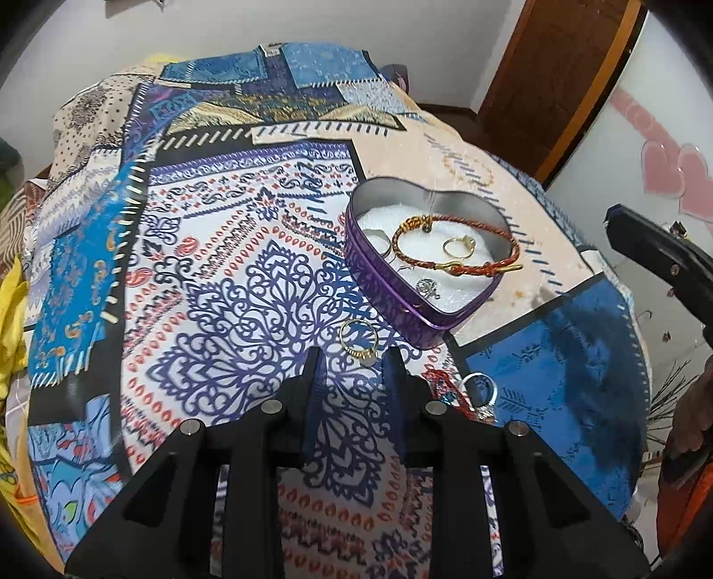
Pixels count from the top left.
Q1. Estimate the distance between the camera and the surface at (495, 387). Use cm.
A1. 12.7 centimetres.

Q2. Tell me the distance from the viewpoint to the surface at (411, 265). Use cm.
A2. 14.0 centimetres.

Q3. how far the surface at (543, 347) from the surface at (411, 265)
Use cm.
A3. 10.2 centimetres.

Q4. Taking depth into account, what's the distance between the surface at (412, 198) and the surface at (512, 137), in cm?
A4. 192.5 centimetres.

Q5. At what distance from the camera does the surface at (512, 137) appear, in cm?
A5. 146.1 centimetres.

Q6. What is the depth value of the surface at (538, 269), in cm?
A6. 17.1 centimetres.

